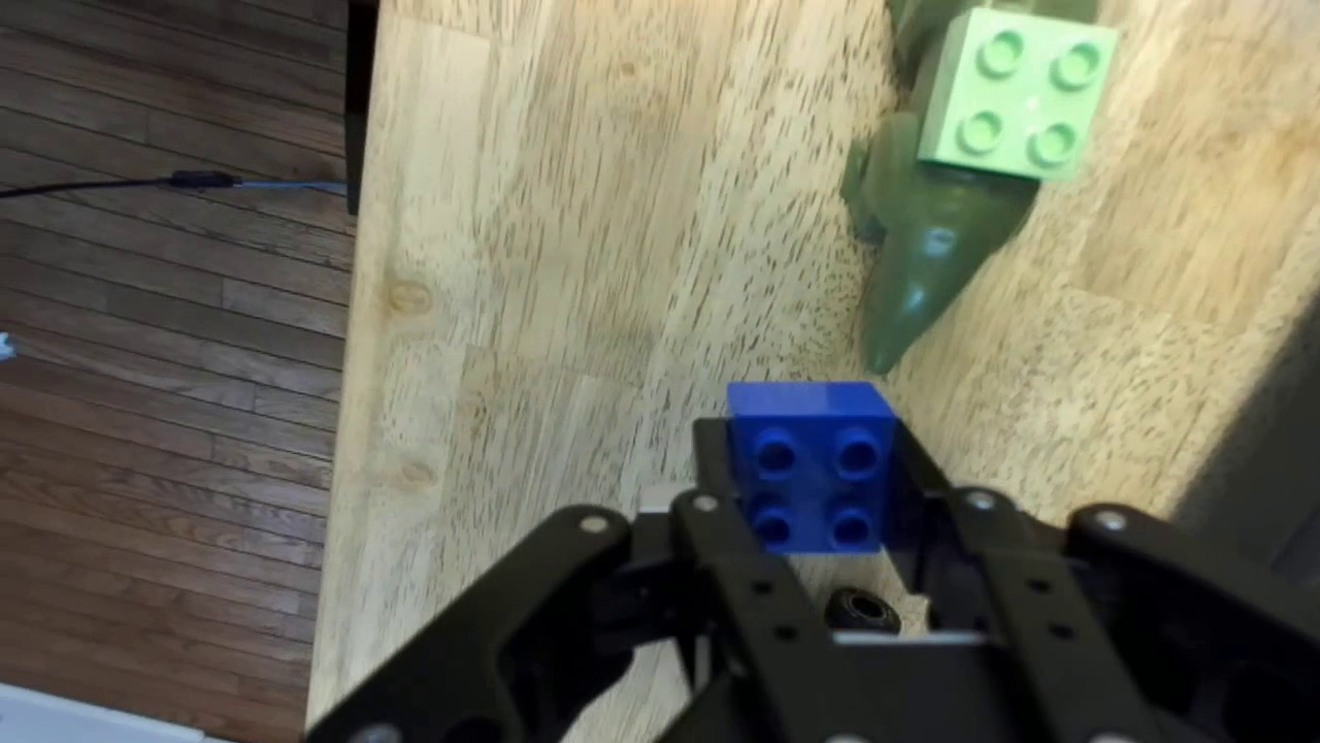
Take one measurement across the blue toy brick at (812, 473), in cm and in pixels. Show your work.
Physical span: about 3.7 cm
Edges: (812, 383), (812, 553)
Apparent span = 553 - 383 = 170 px
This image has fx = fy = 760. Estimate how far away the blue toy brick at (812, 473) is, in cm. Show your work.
Distance = focal length * physical span / apparent span = 760 * 3.7 / 170 = 16.5 cm
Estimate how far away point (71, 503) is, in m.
1.397
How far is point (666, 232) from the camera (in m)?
0.251
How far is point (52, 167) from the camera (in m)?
1.162
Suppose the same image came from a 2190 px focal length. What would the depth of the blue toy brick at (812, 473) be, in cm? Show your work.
Distance = focal length * physical span / apparent span = 2190 * 3.7 / 170 = 47.7 cm
